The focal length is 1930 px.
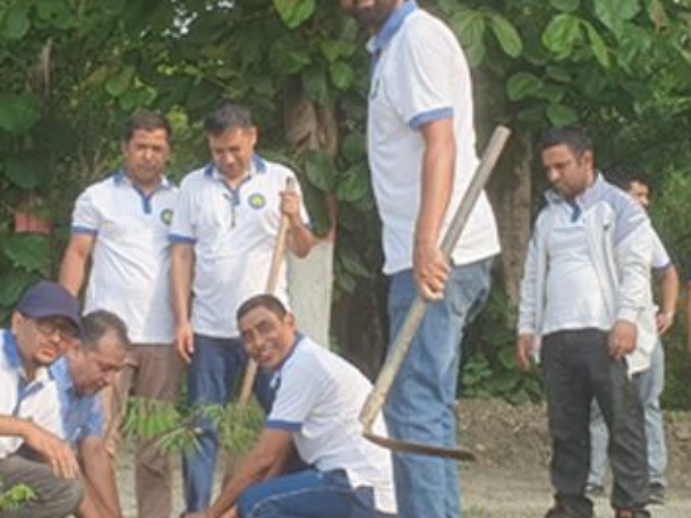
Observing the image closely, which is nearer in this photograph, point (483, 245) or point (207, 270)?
point (483, 245)

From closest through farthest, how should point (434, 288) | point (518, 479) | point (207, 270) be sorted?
point (434, 288) < point (207, 270) < point (518, 479)

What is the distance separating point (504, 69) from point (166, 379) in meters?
1.21

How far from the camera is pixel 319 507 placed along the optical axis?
4.35m

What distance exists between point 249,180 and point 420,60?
3.16 ft

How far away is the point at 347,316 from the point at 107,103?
91 centimetres

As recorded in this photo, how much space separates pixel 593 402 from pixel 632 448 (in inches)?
27.5

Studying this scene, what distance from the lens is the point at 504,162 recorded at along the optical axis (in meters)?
5.20

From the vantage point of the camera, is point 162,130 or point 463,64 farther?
point 162,130

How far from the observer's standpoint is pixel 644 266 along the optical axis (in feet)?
17.4

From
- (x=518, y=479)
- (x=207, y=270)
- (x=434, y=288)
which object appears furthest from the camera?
(x=518, y=479)

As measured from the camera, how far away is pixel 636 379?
537 centimetres

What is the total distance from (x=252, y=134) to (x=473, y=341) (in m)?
0.96

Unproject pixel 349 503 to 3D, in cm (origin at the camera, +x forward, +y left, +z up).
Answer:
(434, -1, -55)

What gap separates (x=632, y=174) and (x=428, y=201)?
152cm

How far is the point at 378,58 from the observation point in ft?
13.4

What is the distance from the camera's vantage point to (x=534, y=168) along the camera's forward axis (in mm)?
5269

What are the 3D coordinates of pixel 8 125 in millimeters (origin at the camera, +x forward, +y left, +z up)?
(5108, 895, 356)

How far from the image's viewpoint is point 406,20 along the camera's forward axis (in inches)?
158

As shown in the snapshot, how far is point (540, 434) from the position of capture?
18.7 ft

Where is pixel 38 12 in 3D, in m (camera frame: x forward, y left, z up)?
(5.17, 0.83, 0.66)

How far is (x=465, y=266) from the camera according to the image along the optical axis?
4026mm

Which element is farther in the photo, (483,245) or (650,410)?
(650,410)
